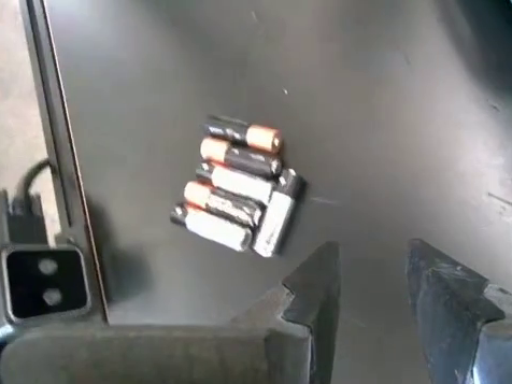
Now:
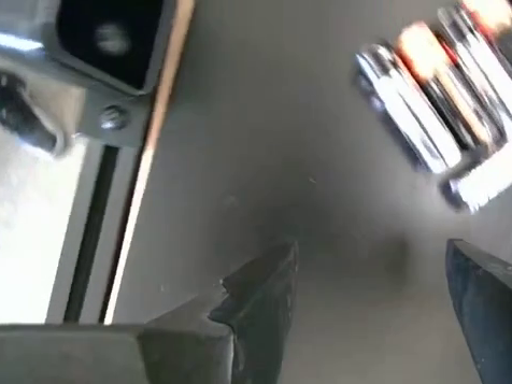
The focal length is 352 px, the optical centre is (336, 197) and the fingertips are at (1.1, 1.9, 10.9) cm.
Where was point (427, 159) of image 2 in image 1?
[233, 244]
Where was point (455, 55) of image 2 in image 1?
[213, 184]
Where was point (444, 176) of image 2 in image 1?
[248, 247]
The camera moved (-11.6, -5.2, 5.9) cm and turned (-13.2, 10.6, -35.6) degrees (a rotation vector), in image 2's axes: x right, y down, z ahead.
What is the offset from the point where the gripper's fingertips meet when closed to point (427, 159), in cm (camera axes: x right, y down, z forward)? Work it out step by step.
Same point in image 1: (233, 244)
Lens distortion: small
Without the rotation = (233, 244) rotated by (13.2, -10.6, 35.6) degrees = (175, 71)
Disparity in x = 175 − 427 = -252 px
Pixels from centre = 175 − 336 = -161 px
Depth = (focal length × move right − pixels from centre × move ahead) ÷ disparity = (352 × (-11.6) − (-161) × 5.9) ÷ (-252) = (-4083.2 − (-949.9)) ÷ (-252) = -3133.3 ÷ (-252) = 12.4 cm
Right of the camera = (x − centre x) × depth ÷ focal length = (427 − 336) × 12.4 ÷ 352 = 3.2 cm
Down from the camera = (y − centre y) × depth ÷ focal length = (159 − 197) × 12.4 ÷ 352 = -1.3 cm
Offset = (right, down, depth) − fingertips = (3.2, -1.3, 12.4) − (1.1, 1.9, 10.9) = (2.1, -3.2, 1.5) cm
Would closing now pinch that exact spot? no
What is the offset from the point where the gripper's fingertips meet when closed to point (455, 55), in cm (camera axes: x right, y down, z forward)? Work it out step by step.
Same point in image 1: (213, 184)
Lens distortion: small
Without the rotation = (213, 184) rotated by (13.2, -10.6, 35.6) degrees = (191, -2)
Disparity in x = 191 − 455 = -264 px
Pixels from centre = 191 − 336 = -145 px
Depth = (focal length × move right − pixels from centre × move ahead) ÷ disparity = (352 × (-11.6) − (-145) × 5.9) ÷ (-264) = (-4083.2 − (-855.5)) ÷ (-264) = -3227.7 ÷ (-264) = 12.2 cm
Right of the camera = (x − centre x) × depth ÷ focal length = (455 − 336) × 12.2 ÷ 352 = 4.1 cm
Down from the camera = (y − centre y) × depth ÷ focal length = (55 − 197) × 12.2 ÷ 352 = -4.9 cm
Offset = (right, down, depth) − fingertips = (4.1, -4.9, 12.2) − (1.1, 1.9, 10.9) = (3.0, -6.8, 1.3) cm
Would closing now pinch that exact spot? no
